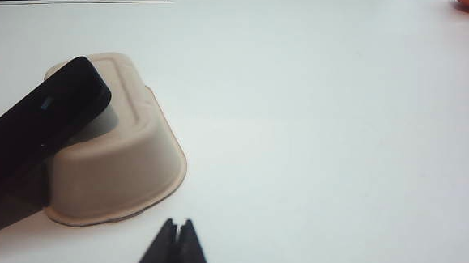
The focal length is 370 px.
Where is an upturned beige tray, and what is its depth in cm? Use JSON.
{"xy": [125, 158], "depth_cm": 26.4}
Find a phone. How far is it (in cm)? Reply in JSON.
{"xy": [28, 133], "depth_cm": 27.2}
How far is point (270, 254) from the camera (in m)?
0.240
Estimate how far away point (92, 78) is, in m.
0.282
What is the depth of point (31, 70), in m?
0.459
